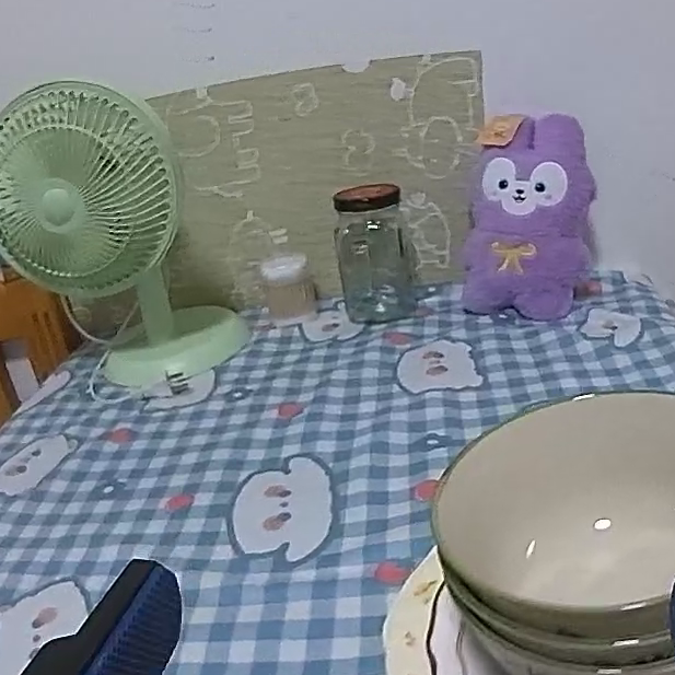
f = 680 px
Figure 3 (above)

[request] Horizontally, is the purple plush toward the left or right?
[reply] right
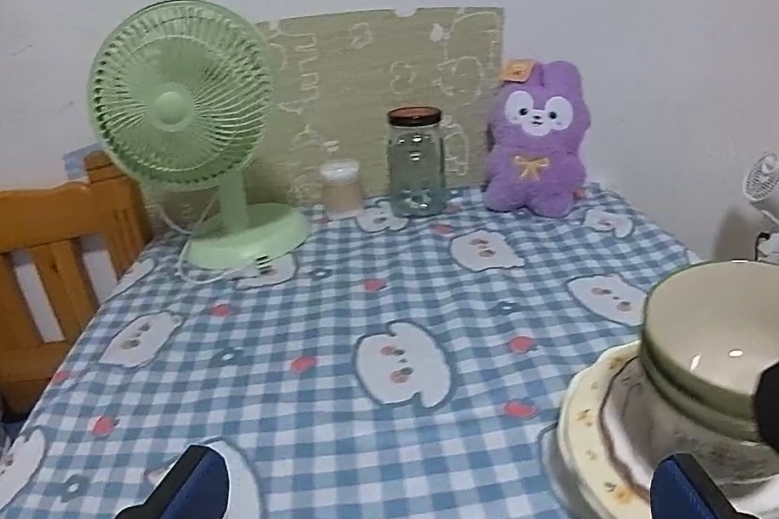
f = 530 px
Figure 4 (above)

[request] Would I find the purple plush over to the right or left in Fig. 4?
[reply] right
